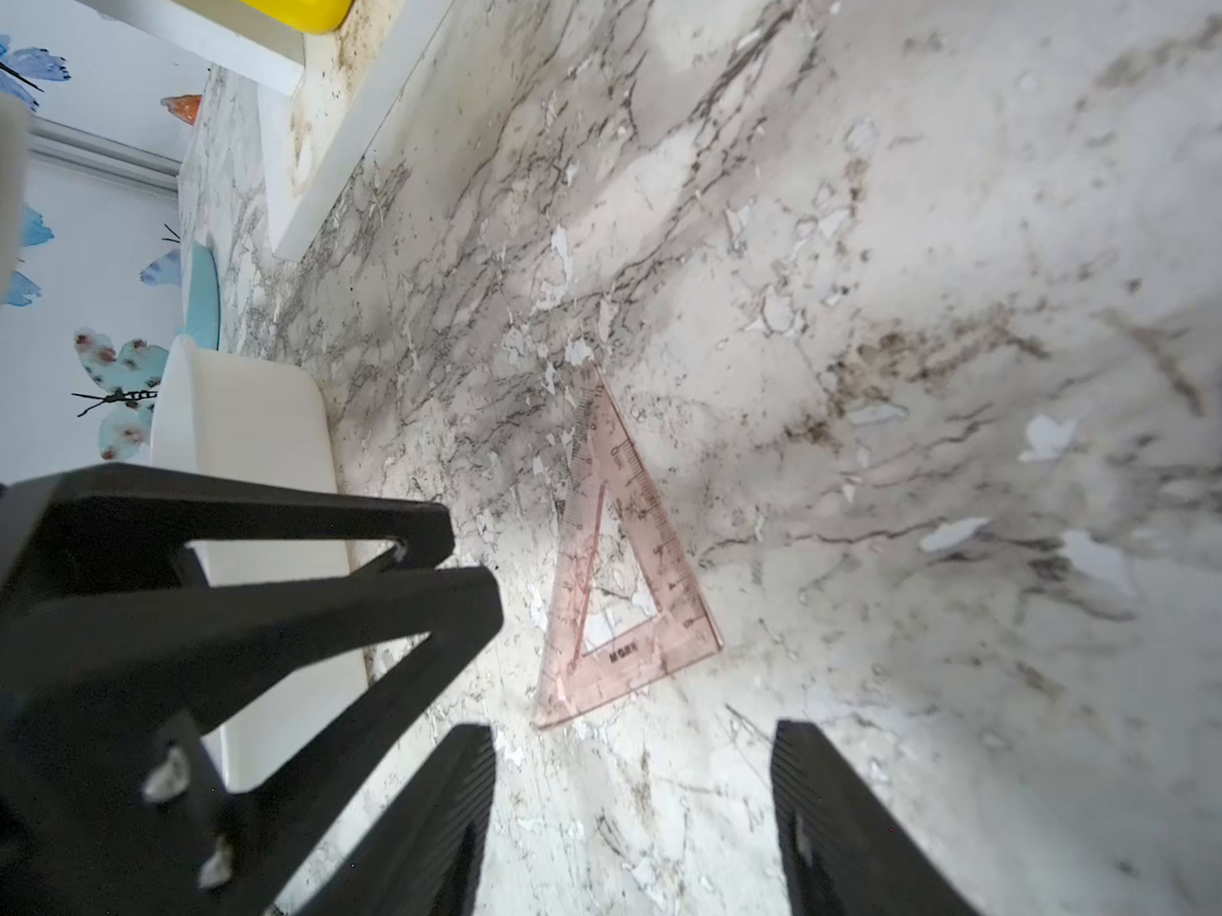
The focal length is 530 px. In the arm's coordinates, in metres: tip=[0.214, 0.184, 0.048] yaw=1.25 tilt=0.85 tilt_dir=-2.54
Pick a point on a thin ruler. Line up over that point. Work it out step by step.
Thin ruler: at (591, 679)
Spot straight below the gripper: (750, 683)
Offset right in the image ≈ -0.054 m
Offset up in the image ≈ -0.014 m
Image right, in the arm's axes = (cos(yaw), sin(yaw)) = (cos(1.25), sin(1.25)) = (0.315, 0.949)
Image up, in the arm's axes = (-sin(yaw), cos(yaw)) = (-0.949, 0.315)
Move = offset right × image right + offset up × image up = -0.054 × (0.315, 0.949) + (-0.014) × (-0.949, 0.315) = (-0.004, -0.056) m
Goal = tip + move = (0.214, 0.184) + (-0.004, -0.056) = (0.210, 0.128) m
Distance to move = √((-0.004)² + (-0.056)²) = 0.056 m
Lined up to begin with (within 0.02 m)? 0.056 ≥ 0.02, so no
